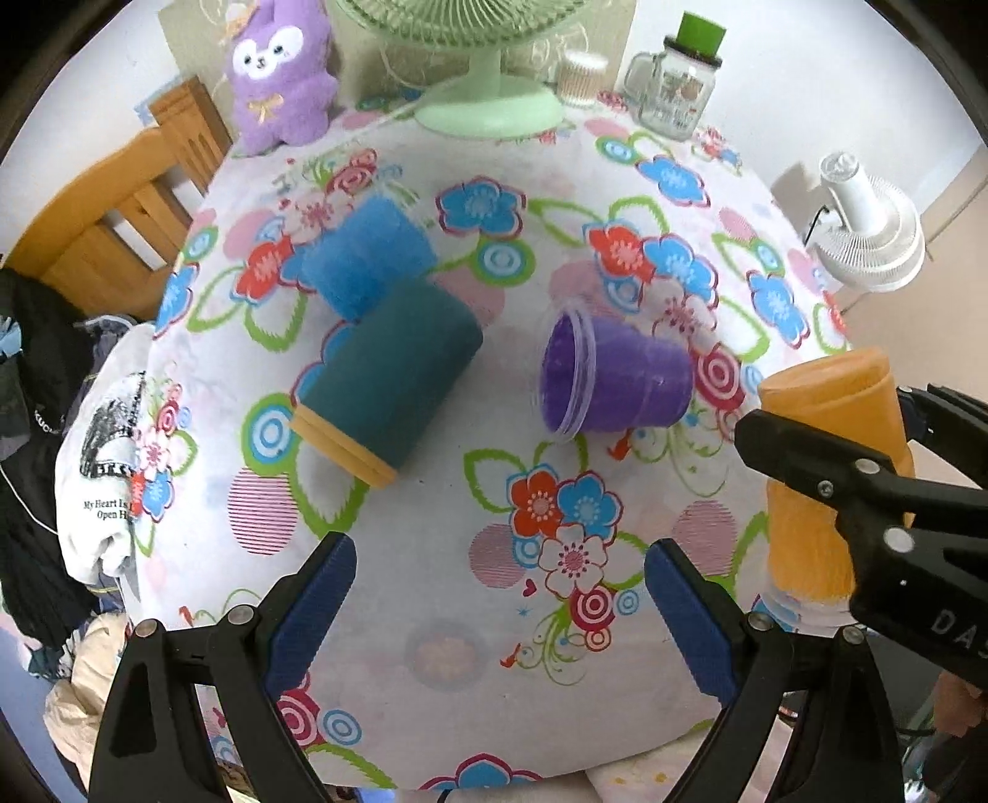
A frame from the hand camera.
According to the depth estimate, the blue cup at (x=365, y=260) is 20.1cm from the camera.
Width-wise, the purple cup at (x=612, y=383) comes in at 6.0cm.
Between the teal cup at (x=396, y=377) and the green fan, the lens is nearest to the teal cup.
